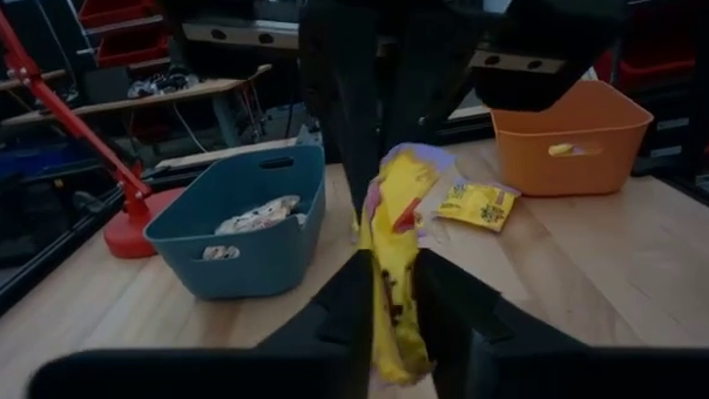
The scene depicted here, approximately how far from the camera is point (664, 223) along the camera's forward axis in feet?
1.136

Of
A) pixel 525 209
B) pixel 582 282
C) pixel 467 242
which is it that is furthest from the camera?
pixel 525 209

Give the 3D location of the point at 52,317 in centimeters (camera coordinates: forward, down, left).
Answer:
(38.3, 12.1, 30.9)

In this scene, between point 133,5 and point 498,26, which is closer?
point 498,26

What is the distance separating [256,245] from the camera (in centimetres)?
31.2

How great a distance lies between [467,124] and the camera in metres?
0.621

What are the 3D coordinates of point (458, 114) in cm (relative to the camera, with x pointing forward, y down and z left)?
(66.6, -14.9, -18.2)

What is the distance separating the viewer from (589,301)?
0.283 meters

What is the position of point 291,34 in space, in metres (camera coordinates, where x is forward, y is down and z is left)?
(0.159, -0.069, 0.026)

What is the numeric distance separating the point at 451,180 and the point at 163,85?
249.6 centimetres

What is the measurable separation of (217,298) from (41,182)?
237.7 centimetres

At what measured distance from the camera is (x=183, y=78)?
2.512m

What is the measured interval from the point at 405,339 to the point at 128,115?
3.876 metres

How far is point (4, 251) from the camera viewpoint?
7.435 feet

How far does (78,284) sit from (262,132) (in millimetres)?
3452

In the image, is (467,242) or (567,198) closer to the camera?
(467,242)

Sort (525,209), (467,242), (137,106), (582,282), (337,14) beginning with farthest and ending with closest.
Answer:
(137,106) > (525,209) > (467,242) > (582,282) > (337,14)

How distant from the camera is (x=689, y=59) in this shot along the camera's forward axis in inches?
48.92

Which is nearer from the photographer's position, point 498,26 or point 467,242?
point 498,26

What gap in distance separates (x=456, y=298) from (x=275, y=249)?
262 millimetres

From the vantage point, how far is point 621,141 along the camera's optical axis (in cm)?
36.4

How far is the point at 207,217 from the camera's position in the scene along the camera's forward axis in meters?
0.432

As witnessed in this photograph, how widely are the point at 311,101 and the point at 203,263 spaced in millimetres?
213
